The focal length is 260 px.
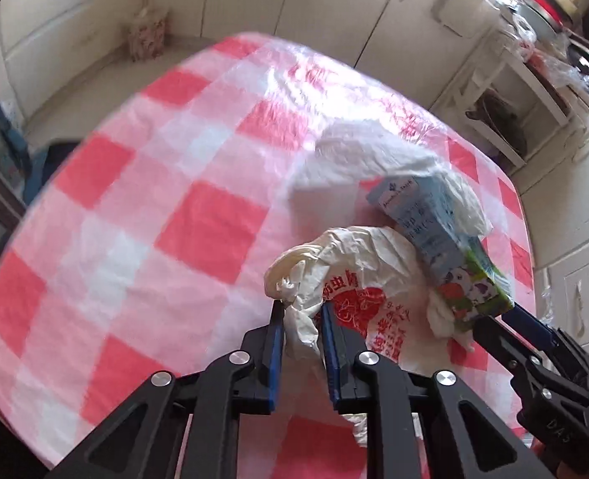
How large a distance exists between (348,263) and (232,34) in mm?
1233

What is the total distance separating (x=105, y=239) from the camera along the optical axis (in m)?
0.124

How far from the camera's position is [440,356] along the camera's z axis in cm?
14.4

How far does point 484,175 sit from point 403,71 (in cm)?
80.0

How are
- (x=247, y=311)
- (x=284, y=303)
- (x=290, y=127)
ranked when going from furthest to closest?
(x=290, y=127) > (x=247, y=311) > (x=284, y=303)

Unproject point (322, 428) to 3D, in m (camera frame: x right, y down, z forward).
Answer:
(0.015, 0.104, 0.113)

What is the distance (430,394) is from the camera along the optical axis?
61 millimetres

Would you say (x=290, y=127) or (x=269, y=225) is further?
(x=290, y=127)

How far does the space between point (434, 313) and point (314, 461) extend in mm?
114

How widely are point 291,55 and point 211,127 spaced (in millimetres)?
179

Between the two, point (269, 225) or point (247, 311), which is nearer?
point (247, 311)

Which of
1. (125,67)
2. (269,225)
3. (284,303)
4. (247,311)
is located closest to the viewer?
(284,303)

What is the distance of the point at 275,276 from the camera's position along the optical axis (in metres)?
0.113

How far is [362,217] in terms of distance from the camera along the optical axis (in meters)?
0.170

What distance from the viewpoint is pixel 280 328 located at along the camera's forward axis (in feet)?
0.313

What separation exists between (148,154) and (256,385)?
6.50 inches

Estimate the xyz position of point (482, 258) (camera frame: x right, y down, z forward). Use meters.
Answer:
(0.108, 0.010, 0.118)

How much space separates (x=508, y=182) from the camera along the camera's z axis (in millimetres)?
300

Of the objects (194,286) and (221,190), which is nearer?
(194,286)

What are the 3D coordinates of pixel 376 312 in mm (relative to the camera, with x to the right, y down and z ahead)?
(45, 40, 132)

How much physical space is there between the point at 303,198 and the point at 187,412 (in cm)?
14.4

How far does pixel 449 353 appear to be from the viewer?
148mm

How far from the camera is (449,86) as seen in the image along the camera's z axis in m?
0.762
